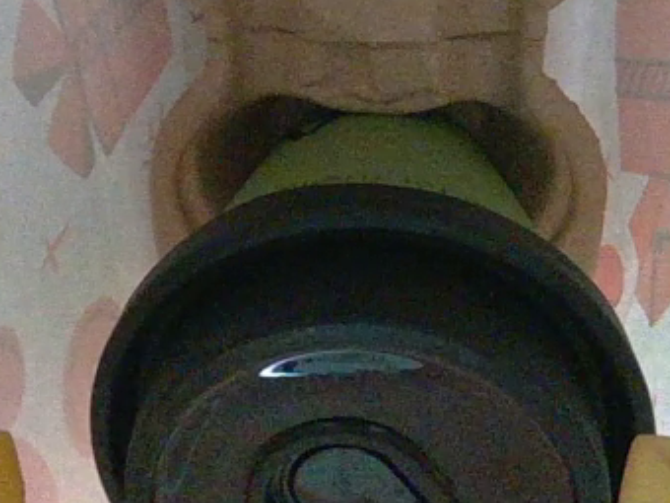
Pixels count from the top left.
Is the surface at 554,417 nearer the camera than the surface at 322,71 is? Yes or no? Yes.
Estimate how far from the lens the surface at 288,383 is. Roughly 87 millimetres.
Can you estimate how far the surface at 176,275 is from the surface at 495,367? Roughly 38 millimetres.
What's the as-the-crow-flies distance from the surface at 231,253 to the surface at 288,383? Roughly 16 millimetres.
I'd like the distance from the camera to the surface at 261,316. Roughly 86 millimetres.
